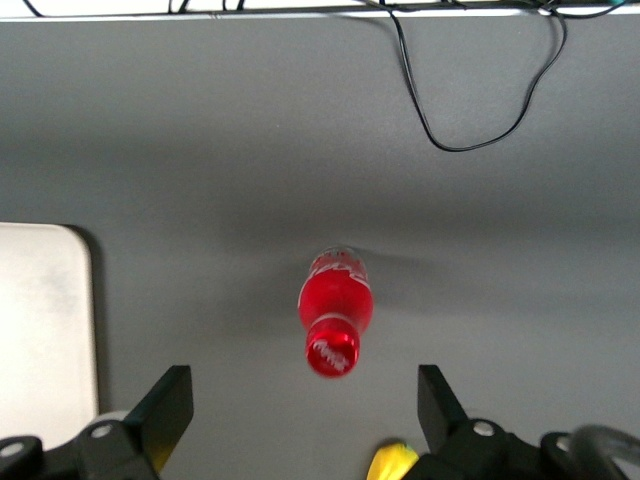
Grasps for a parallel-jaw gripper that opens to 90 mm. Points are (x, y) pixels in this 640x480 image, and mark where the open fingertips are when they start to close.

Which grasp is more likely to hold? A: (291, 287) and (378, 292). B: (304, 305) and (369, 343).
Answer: B

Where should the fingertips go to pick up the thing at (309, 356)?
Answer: [[290, 329], [375, 333]]

